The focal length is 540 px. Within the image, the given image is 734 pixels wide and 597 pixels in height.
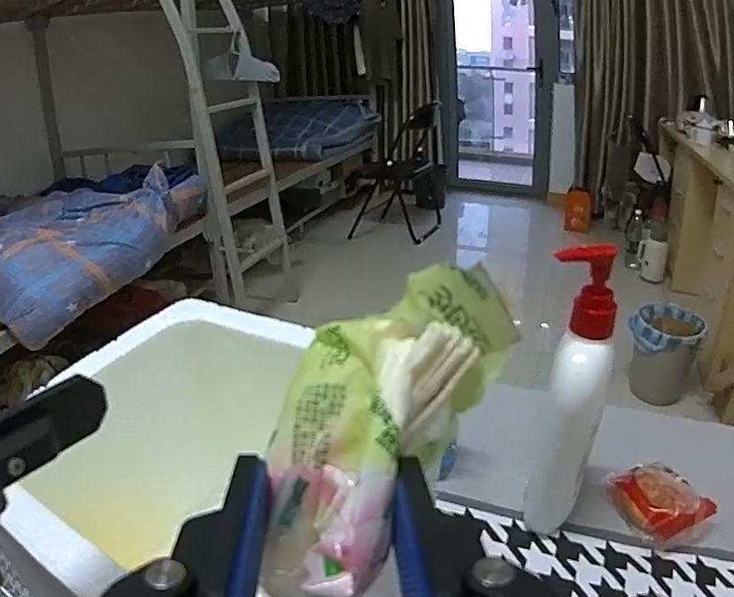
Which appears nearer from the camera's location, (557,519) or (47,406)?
(47,406)

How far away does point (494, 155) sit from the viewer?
12.190 feet

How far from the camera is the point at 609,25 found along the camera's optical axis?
112.22 inches

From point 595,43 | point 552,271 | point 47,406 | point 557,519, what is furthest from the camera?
point 595,43

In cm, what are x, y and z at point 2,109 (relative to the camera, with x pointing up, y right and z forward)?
(87.3, -158.9, 188.5)

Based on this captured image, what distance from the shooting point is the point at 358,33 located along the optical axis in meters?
3.031

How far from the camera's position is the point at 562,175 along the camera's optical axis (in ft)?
11.434

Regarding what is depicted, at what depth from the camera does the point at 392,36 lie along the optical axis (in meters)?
3.284

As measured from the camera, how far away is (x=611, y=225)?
3111 mm

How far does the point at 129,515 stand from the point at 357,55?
10.840ft

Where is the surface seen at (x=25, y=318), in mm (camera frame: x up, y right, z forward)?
(-39, -862, 1169)

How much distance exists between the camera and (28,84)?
1997 mm

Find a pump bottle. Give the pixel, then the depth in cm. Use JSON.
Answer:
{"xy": [577, 403], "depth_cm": 28.5}

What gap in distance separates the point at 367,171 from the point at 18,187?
198.7 centimetres

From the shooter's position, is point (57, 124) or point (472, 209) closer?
point (57, 124)

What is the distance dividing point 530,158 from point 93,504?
12.424 feet

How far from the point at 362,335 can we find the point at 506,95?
379.9cm

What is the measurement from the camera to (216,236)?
2.063 meters
